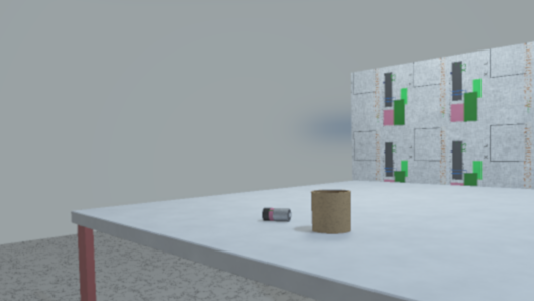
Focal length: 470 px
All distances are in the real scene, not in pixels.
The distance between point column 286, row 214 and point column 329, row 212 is 0.14 m.
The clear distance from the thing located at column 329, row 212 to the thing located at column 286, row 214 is 0.08 m.
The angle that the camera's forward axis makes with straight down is 89 degrees.
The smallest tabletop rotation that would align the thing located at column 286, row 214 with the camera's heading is 70 degrees.
